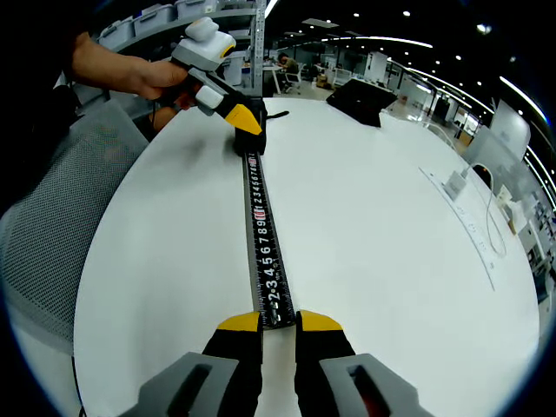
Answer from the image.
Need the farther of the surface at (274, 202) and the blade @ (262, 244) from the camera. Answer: The surface at (274, 202)
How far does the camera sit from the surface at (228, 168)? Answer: About 23.9 cm
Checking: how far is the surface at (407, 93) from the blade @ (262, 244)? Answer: About 605.0 cm
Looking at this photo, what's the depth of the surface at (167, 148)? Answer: About 28.6 cm
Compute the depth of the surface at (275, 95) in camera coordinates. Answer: About 333.8 cm
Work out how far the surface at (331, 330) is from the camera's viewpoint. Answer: About 7.9 cm
